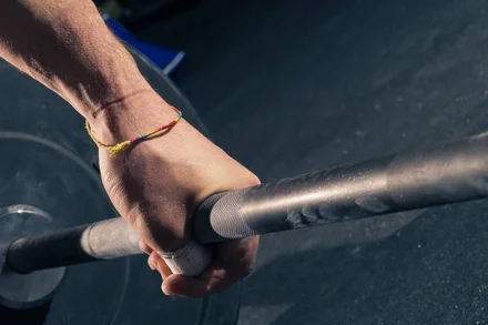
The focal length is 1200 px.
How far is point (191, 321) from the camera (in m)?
1.181
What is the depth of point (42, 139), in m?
1.167
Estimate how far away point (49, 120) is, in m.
1.172
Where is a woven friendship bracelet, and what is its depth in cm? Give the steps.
Pixel: (135, 140)
Edge pixels: (98, 145), (182, 115)
Apparent size = √((182 - 98)² + (145 - 115)²) = 89 px
Real size ≈ 6.3 cm
Distance from the camera = focal length · real size / apparent size = 1200 · 6.3 / 89 = 84.9 cm
